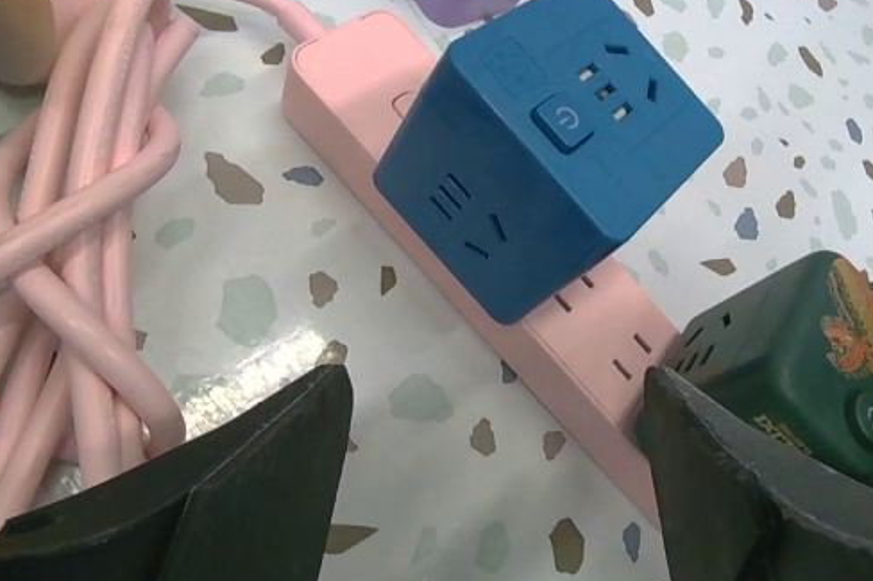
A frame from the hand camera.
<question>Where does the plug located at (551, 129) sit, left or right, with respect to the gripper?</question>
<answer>Right.</answer>
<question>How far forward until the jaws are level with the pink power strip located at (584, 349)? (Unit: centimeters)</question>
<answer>4.0 centimeters.</answer>
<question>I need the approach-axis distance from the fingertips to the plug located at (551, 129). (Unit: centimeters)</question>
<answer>4.4 centimeters.</answer>
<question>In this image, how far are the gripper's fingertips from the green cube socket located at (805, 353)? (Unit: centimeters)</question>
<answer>7.2 centimeters.</answer>
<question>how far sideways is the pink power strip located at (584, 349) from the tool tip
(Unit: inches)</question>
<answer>0.9 inches right.</answer>
